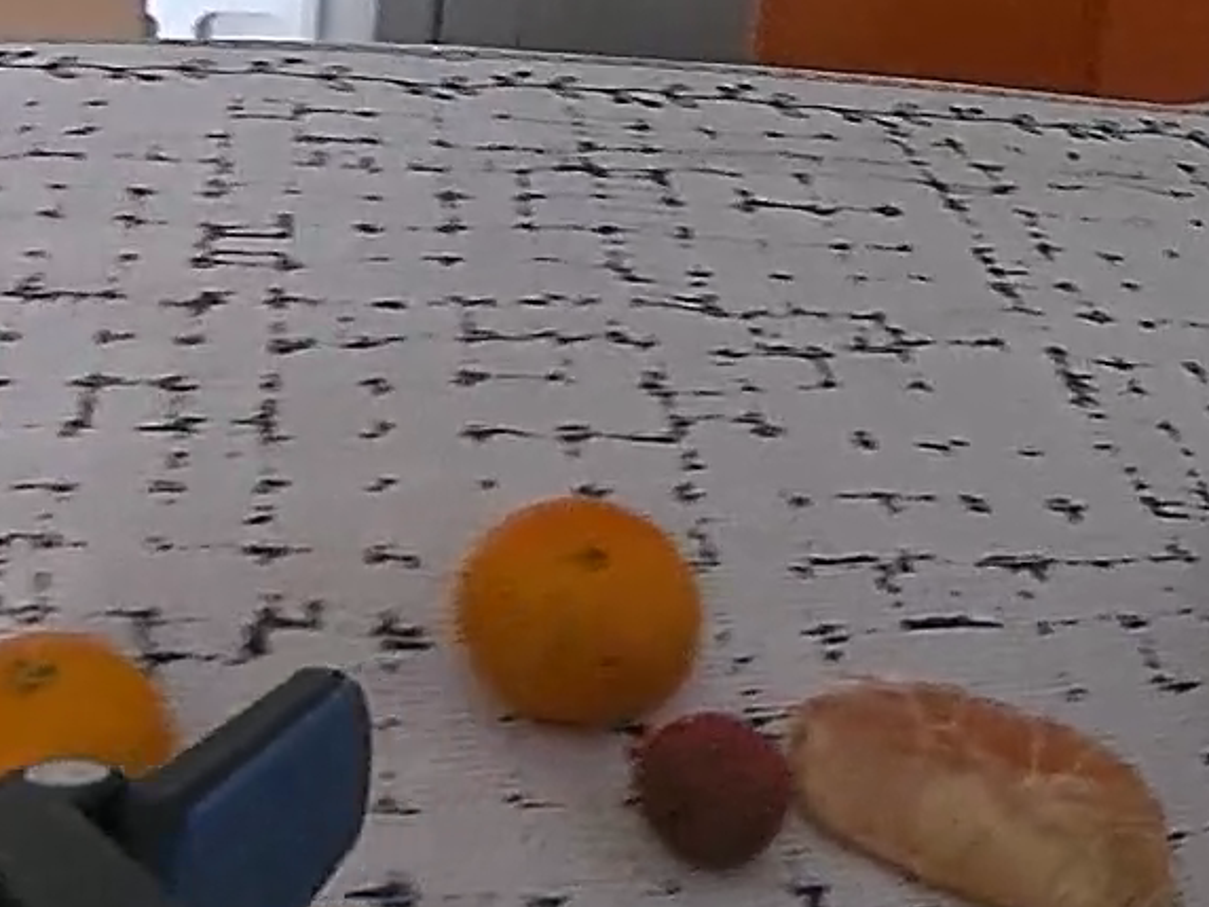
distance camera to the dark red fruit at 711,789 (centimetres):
24.3
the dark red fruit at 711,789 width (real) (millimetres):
26
